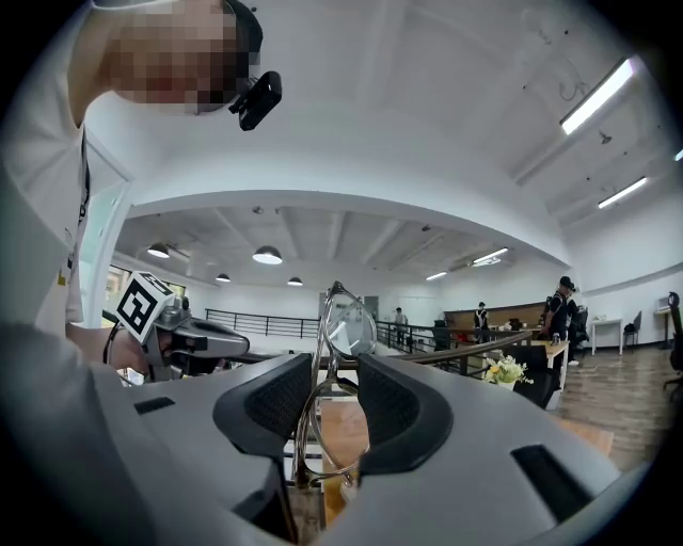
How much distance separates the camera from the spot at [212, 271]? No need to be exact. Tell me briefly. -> Looks like 6.0 metres.
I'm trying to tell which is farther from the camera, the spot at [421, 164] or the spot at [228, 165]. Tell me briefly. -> Farther: the spot at [421, 164]
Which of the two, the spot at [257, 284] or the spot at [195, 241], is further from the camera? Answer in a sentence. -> The spot at [257, 284] is the more distant one.
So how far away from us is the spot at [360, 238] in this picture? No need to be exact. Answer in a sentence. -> It's about 4.9 metres away.
